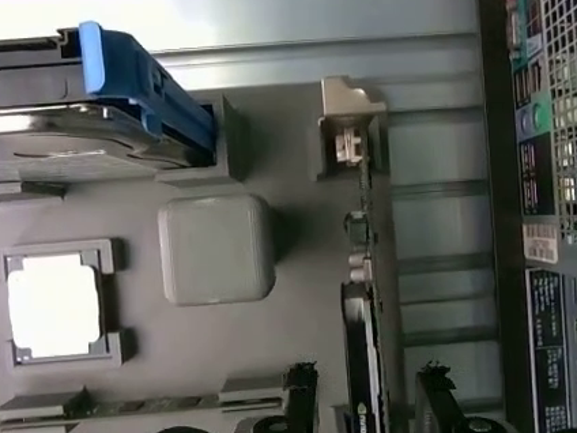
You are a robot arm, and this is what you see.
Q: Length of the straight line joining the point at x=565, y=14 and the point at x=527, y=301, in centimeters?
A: 13.8cm
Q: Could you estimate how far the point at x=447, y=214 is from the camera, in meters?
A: 0.281m
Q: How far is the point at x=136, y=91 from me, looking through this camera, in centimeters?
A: 13.8cm
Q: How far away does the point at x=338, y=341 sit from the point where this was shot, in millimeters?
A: 281mm
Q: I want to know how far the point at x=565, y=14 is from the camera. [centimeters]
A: 20.4cm
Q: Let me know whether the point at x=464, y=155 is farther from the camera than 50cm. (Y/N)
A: N
